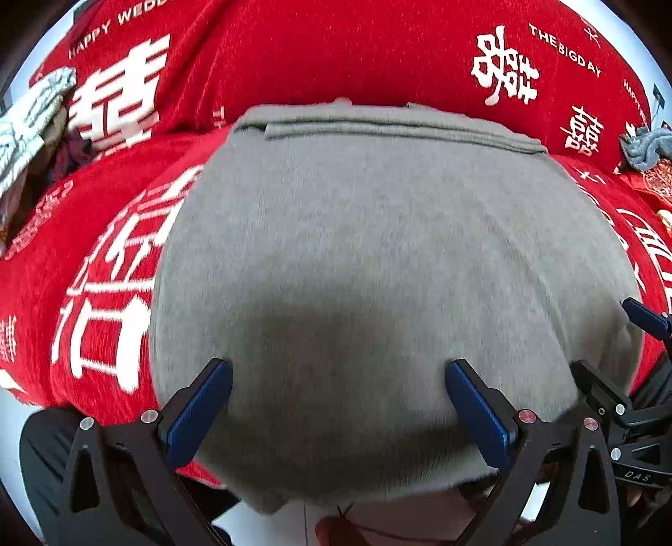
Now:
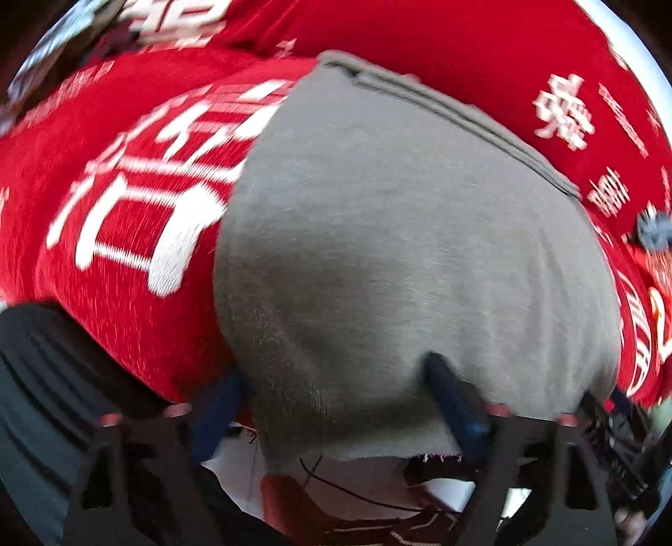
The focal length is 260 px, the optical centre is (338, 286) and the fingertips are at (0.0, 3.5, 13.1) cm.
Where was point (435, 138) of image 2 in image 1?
[354, 160]
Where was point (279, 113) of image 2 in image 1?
[182, 210]
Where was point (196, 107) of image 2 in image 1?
[132, 217]
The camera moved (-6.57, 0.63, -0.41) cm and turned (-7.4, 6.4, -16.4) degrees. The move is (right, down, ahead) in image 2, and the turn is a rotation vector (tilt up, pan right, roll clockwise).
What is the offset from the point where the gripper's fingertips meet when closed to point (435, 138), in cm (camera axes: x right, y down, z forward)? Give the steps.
Same point in image 1: (354, 160)
Lens distortion: too large to triangulate
Depth ~ 17.6 cm
Right of the camera ~ 7.9 cm
Down from the camera ~ -12.1 cm
Offset = (right, down, depth) - fingertips = (7.9, -12.1, 17.6) - (0.0, 3.5, 13.1) = (7.9, -15.6, 4.5) cm
Between the fingers? no
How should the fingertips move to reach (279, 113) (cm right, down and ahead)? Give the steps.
Same point in image 1: (182, 210)
Lens distortion: too large to triangulate
Depth ~ 14.4 cm
Right of the camera ~ -4.0 cm
Down from the camera ~ -11.7 cm
Offset = (right, down, depth) - fingertips = (-4.0, -11.7, 14.4) - (0.0, 3.5, 13.1) = (-4.0, -15.2, 1.3) cm
Between the fingers? no
